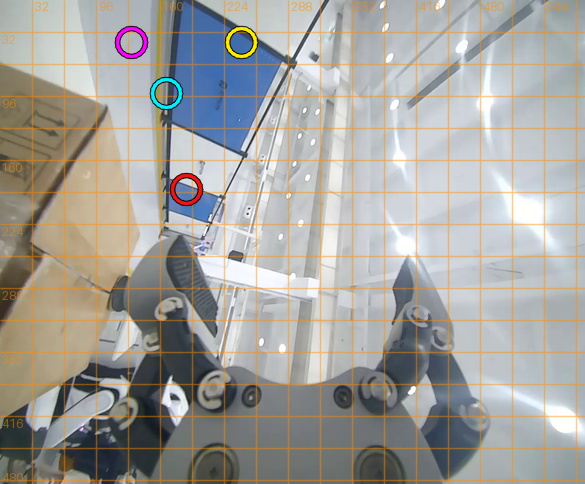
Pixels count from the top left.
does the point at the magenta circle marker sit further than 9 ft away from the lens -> No
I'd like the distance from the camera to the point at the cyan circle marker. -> 7.9 ft
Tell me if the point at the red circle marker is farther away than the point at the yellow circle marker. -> Yes
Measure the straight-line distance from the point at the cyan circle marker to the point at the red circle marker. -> 6.7 ft
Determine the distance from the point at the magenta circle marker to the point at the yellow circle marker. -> 2.9 ft
